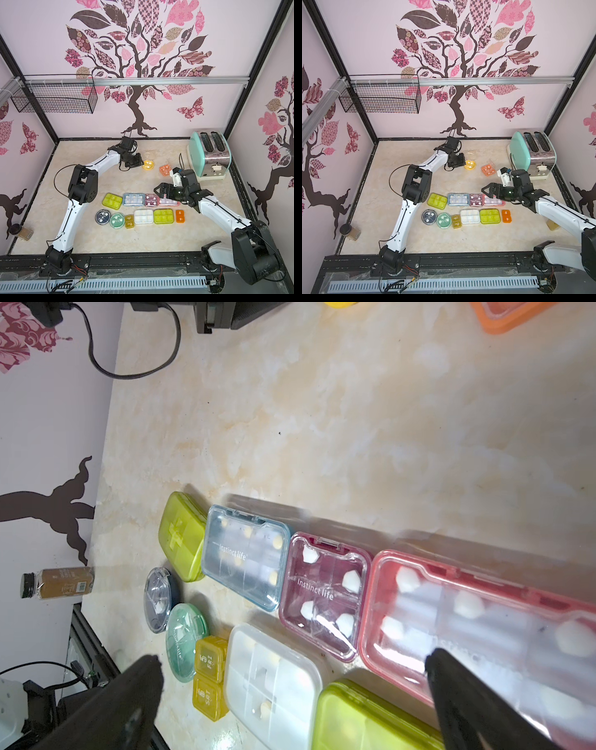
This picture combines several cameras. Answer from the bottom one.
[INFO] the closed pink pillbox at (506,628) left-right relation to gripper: Right
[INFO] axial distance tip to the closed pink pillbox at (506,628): 3.3 cm
